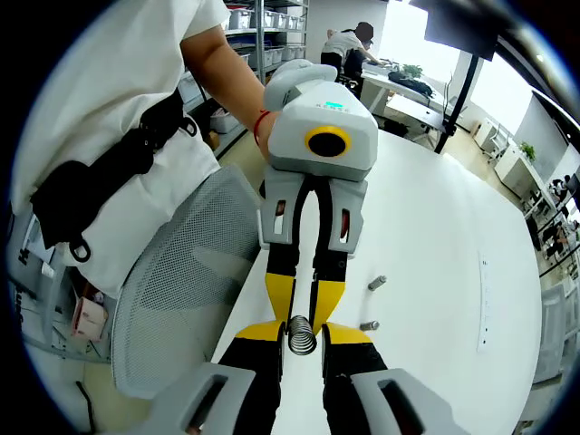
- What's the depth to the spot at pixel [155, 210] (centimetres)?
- 18.2 cm
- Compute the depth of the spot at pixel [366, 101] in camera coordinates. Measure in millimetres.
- 2050 mm
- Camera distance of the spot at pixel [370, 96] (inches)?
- 75.8 in
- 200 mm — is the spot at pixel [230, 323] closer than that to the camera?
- no
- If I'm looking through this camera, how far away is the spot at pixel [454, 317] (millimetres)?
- 296 mm
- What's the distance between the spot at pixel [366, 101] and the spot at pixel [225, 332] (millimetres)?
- 2819 mm
